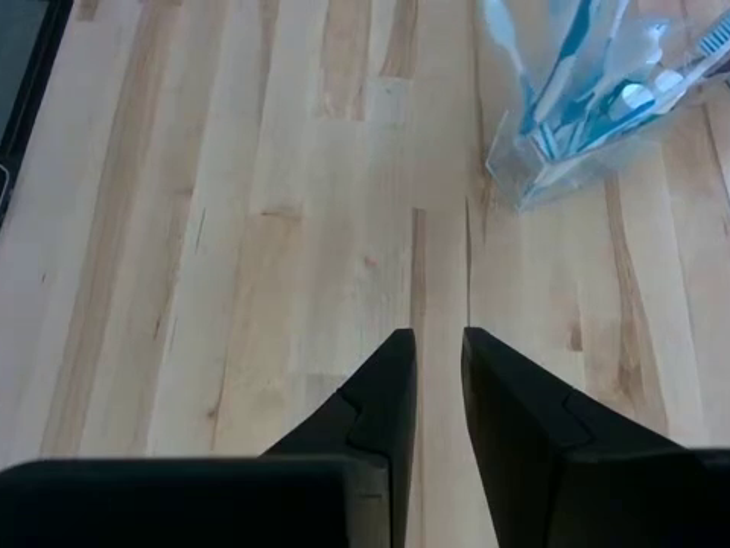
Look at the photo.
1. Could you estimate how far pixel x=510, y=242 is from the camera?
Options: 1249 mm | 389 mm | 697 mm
389 mm
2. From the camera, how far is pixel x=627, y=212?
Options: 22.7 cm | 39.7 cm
39.7 cm
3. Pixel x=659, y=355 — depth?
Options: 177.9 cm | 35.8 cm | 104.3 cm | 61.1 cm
35.8 cm
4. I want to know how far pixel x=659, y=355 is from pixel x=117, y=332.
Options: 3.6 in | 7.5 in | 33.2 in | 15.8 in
15.8 in
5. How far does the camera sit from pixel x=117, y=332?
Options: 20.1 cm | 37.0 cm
37.0 cm
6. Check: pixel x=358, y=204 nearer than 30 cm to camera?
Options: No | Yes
No
